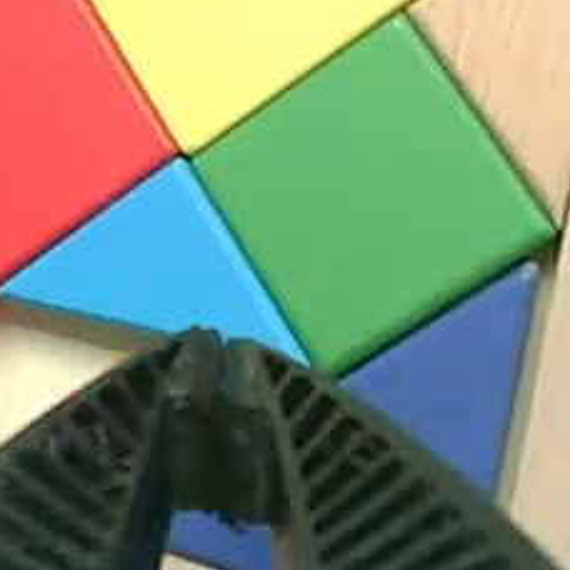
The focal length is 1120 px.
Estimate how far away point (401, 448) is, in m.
0.105
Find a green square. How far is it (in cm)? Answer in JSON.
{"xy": [373, 201], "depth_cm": 14.4}
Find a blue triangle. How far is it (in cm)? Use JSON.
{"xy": [156, 263], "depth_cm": 15.3}
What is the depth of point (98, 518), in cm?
9.7
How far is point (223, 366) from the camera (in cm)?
12.2
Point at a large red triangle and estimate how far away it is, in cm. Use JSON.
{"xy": [16, 123], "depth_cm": 16.2}
